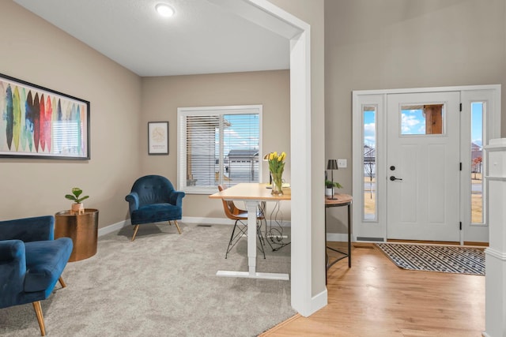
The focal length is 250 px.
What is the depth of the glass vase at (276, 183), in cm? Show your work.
Edge pixels: (276, 174), (278, 194)
Actual size ≈ 19.3 cm
Apparent size = √((278 − 276)² + (194 − 174)²) = 20 px
Depth = focal length × actual size ÷ apparent size = 250 × 19.3 ÷ 20 = 241.2 cm
